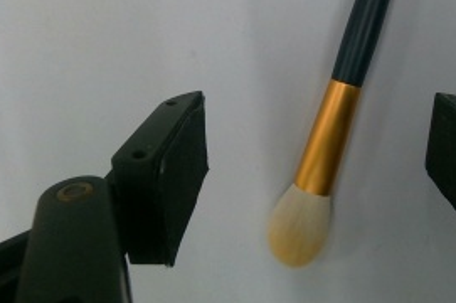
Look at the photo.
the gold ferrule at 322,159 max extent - 46 mm
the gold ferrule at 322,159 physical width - 14 mm
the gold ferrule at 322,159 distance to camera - 148 mm
